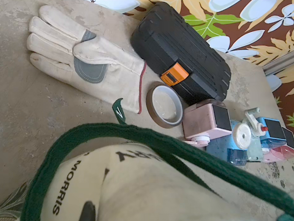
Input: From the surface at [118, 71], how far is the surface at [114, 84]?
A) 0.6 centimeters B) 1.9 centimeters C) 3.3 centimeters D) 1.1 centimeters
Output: C
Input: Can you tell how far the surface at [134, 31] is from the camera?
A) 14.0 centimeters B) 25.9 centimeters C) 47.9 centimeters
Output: C
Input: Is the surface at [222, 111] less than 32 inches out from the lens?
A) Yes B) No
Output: A
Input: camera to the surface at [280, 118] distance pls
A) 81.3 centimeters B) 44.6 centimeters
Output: A
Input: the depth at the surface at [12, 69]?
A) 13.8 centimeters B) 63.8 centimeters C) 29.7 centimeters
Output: C
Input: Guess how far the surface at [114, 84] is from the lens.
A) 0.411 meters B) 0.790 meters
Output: A
